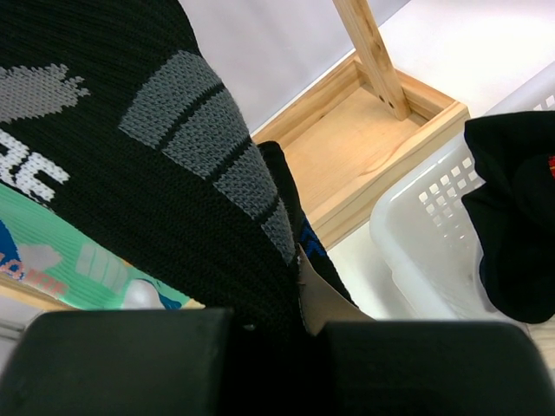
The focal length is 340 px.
Prompt: Distance between the point at (480, 77) and the point at (388, 87) please
[A] 0.120m
[B] 0.055m
Response: A

Prompt: What's the camera's distance to the black sock located at (512, 217)?
[A] 0.143m
[B] 0.220m
Response: B

Prompt: how far away is the point at (495, 170) from the camera in this shot
[A] 0.049m
[B] 0.221m
[C] 0.104m
[D] 0.023m
Response: B

Prompt: How far from the camera would you say the point at (142, 183) is?
[A] 0.141m
[B] 0.288m
[C] 0.069m
[D] 0.590m
Response: C

